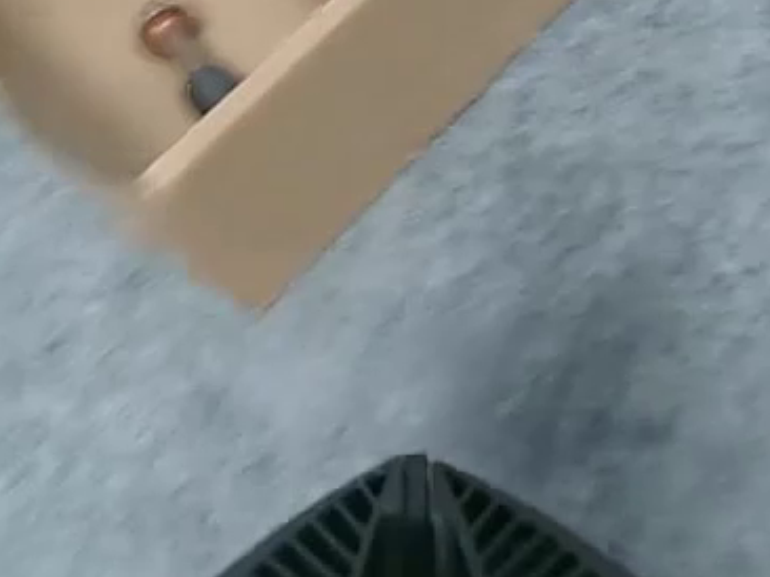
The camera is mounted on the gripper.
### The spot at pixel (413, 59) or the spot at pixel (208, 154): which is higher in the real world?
spot at pixel (208, 154)

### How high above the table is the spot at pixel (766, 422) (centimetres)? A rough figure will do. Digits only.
0

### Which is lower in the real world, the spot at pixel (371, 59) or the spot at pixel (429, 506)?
spot at pixel (371, 59)

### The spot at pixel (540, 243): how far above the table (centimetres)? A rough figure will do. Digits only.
0

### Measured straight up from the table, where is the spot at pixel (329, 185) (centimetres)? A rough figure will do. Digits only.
2

